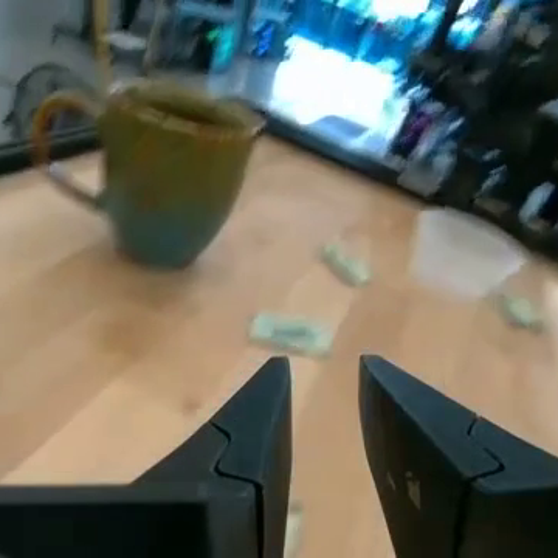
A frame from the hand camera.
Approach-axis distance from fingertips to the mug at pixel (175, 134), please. Roughly 22.3 cm ahead of the tips.
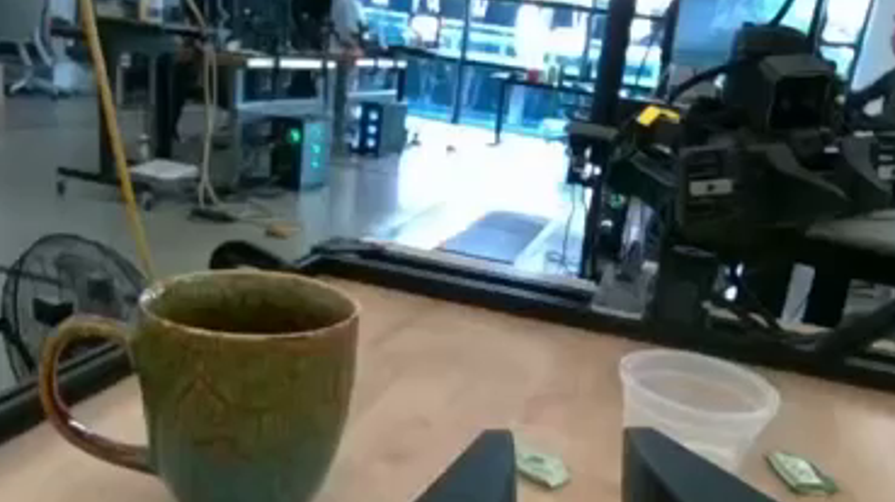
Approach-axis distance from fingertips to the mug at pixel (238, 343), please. Roughly 22.0 cm ahead of the tips.
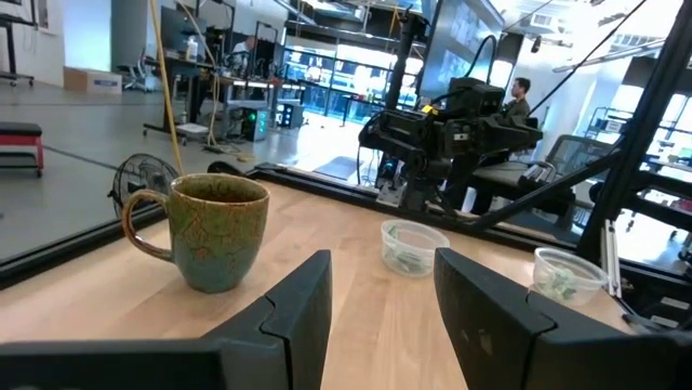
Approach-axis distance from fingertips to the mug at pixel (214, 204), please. Roughly 22.3 cm ahead of the tips.
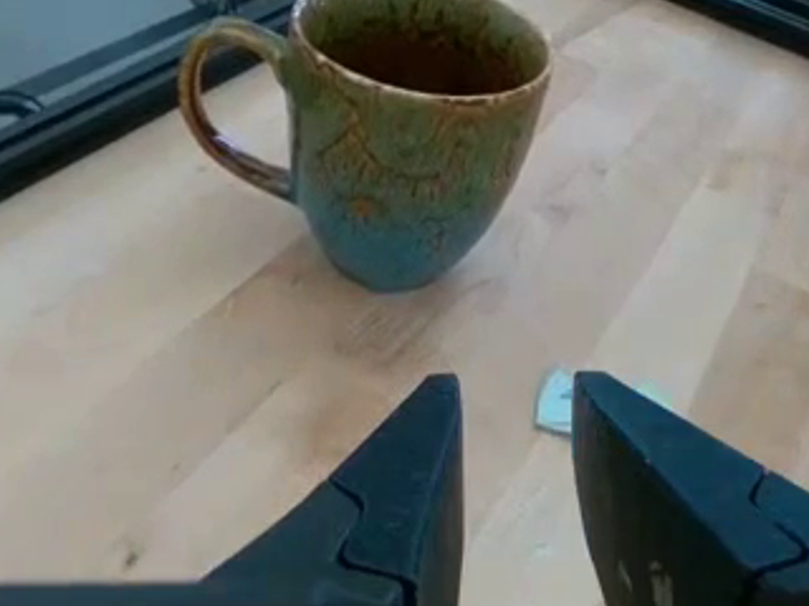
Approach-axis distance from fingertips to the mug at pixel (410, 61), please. Roughly 28.3 cm ahead of the tips.
